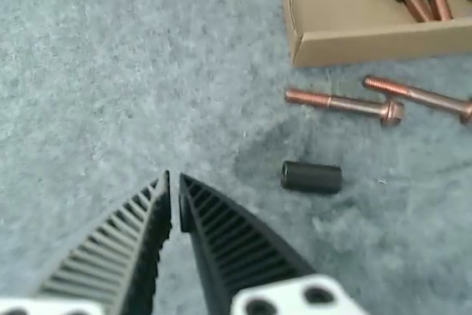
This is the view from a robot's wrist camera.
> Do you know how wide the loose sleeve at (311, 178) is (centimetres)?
1.7 centimetres
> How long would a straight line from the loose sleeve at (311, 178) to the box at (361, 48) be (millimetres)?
83 millimetres
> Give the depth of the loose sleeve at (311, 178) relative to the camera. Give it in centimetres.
21.5 centimetres
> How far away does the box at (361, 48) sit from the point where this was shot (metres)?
0.226 metres
